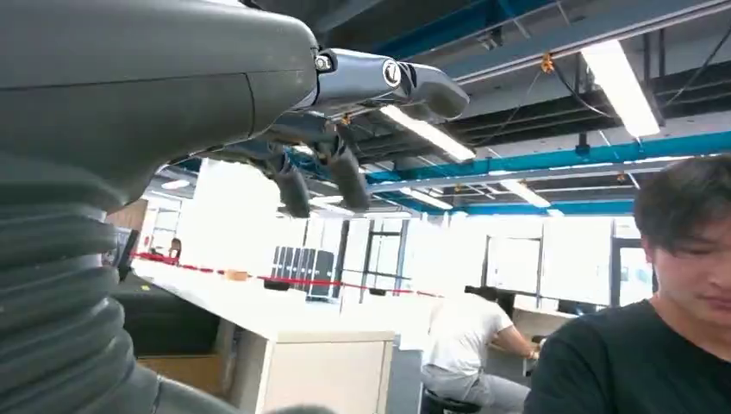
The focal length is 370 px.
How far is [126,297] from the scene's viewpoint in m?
0.656

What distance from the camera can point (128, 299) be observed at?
2.160ft

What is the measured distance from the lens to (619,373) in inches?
19.73

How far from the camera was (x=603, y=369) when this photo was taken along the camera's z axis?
50.5cm
